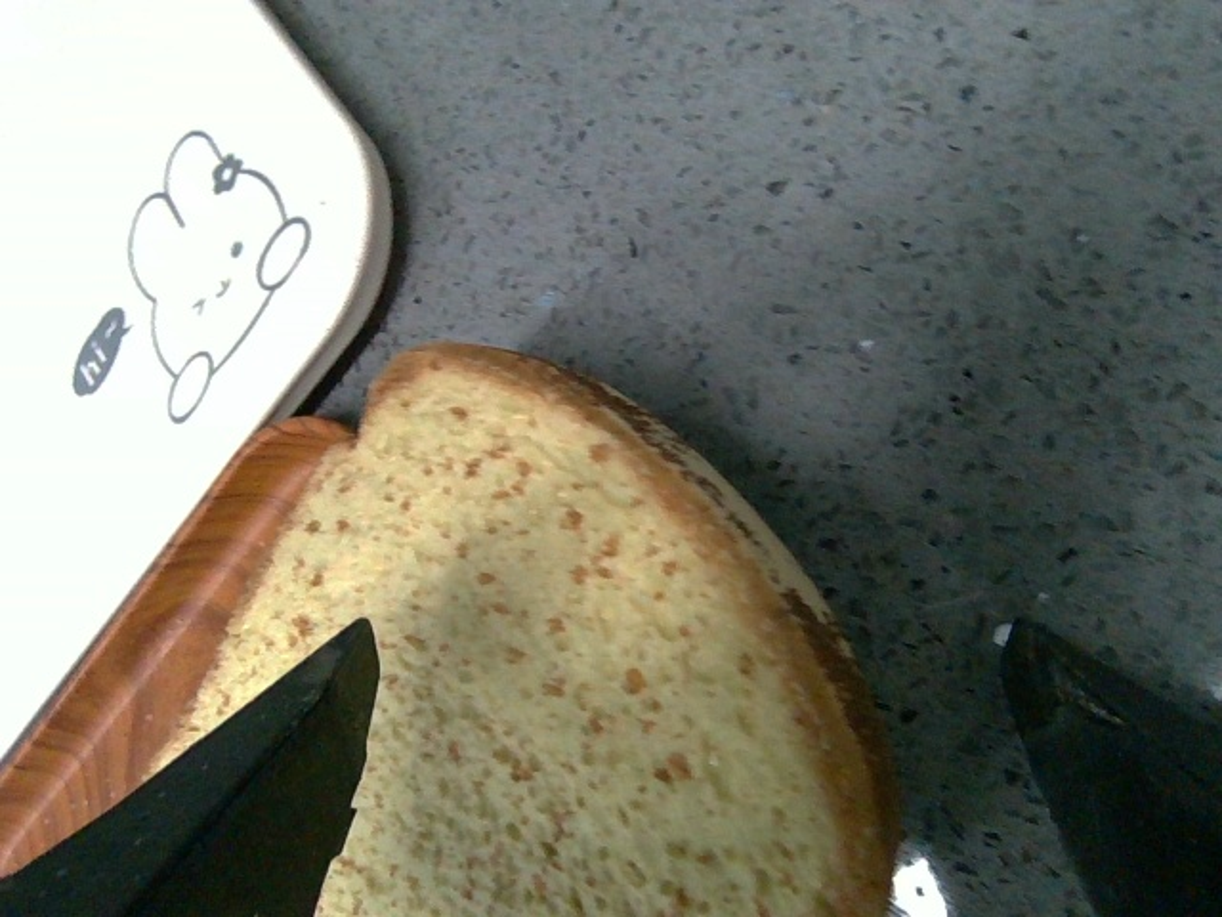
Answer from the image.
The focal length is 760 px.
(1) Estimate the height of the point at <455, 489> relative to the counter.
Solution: 3.7 centimeters
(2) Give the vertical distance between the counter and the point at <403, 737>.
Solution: 3.2 centimeters
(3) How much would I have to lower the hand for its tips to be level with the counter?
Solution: 2.8 centimeters
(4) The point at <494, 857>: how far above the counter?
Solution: 3.3 centimeters
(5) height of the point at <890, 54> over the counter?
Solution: 0.0 centimeters
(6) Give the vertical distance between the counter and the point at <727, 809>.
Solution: 3.8 centimeters
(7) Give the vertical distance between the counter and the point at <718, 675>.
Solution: 3.9 centimeters
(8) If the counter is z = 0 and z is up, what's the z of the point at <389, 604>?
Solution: 3.4 centimeters
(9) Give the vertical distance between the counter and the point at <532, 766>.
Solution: 3.5 centimeters
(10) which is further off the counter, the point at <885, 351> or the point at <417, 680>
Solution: the point at <417, 680>
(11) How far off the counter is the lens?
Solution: 12.1 centimeters
